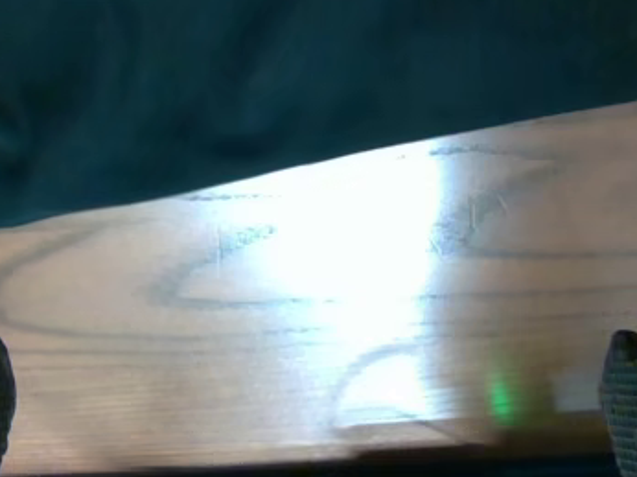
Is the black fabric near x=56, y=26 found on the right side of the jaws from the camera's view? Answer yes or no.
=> No
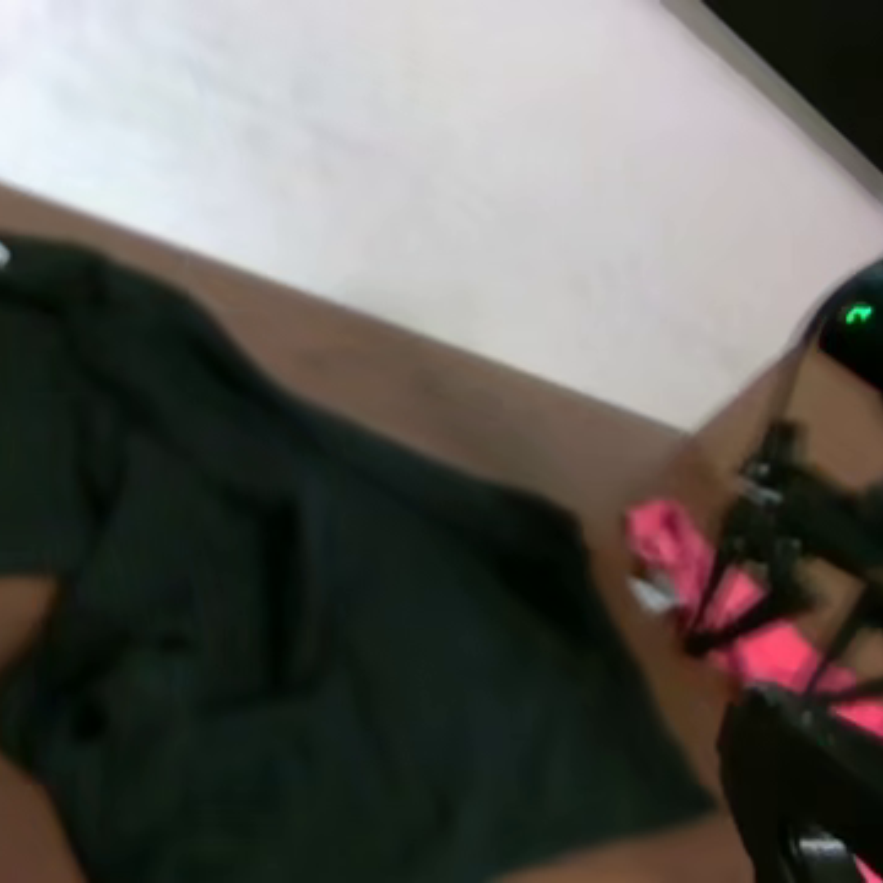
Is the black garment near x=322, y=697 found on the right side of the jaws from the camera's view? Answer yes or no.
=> No
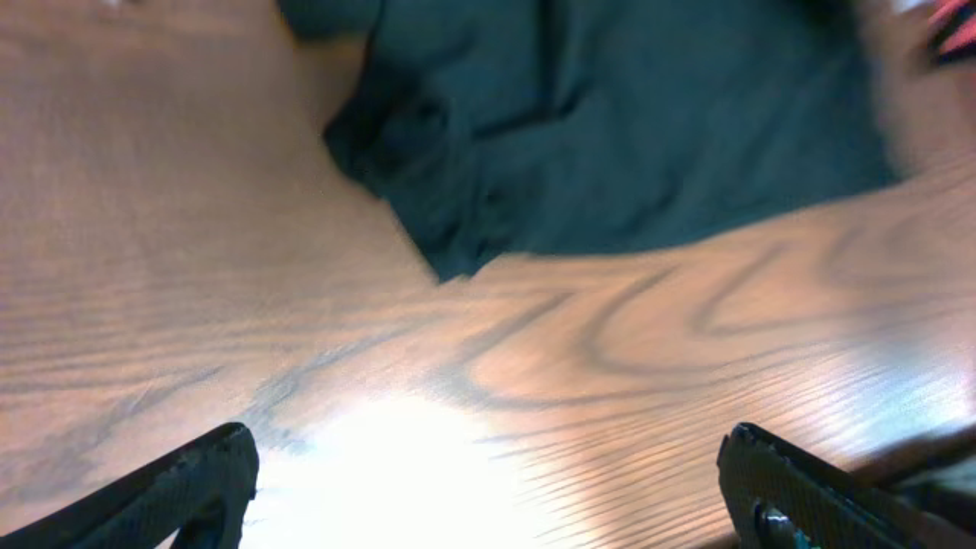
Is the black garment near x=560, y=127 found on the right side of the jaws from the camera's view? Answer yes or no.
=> Yes
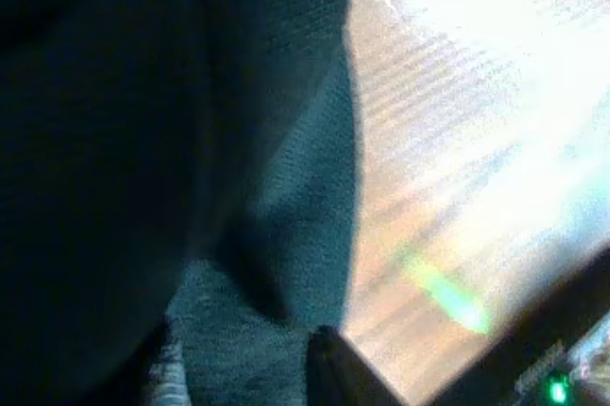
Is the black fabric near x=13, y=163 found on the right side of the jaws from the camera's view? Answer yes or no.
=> No
